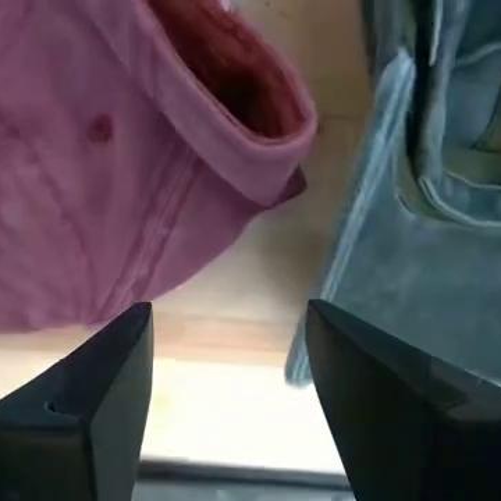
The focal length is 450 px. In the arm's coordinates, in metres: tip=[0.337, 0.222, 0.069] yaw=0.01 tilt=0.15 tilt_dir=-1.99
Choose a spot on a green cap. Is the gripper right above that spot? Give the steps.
Green cap: pixel (491, 237)
Where the gripper would land: (236, 212)
Gap right in the picture ≈ 0.095 m
Gap up in the picture ≈ -0.006 m
Picture right, in the arm's axes = (cos(yaw), sin(yaw)) = (cos(0.01), sin(0.01)) = (1.000, 0.010)
Picture up, in the arm's axes = (-sin(yaw), cos(yaw)) = (-0.010, 1.000)
Move = gap right × picture right + gap up × picture up = 0.095 × (1.000, 0.010) + (-0.006) × (-0.010, 1.000) = (0.095, -0.005) m
Goal = tip + move = (0.337, 0.222) + (0.095, -0.005) = (0.432, 0.217) m
Length of the move = √(0.095² + (-0.005)²) = 0.095 m
Lined up (within 0.02 m)? 0.095 ≥ 0.02, so no
